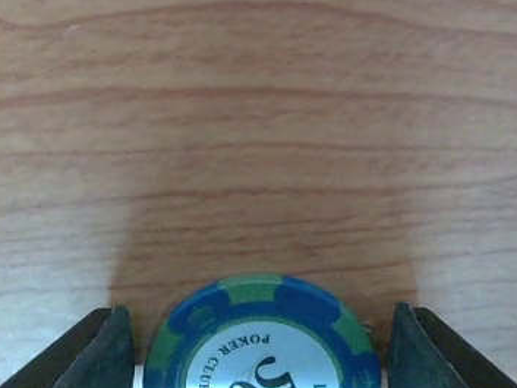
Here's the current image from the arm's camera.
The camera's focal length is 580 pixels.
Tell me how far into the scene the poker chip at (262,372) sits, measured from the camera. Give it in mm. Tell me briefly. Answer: The camera sees the poker chip at (262,372) at a depth of 91 mm.
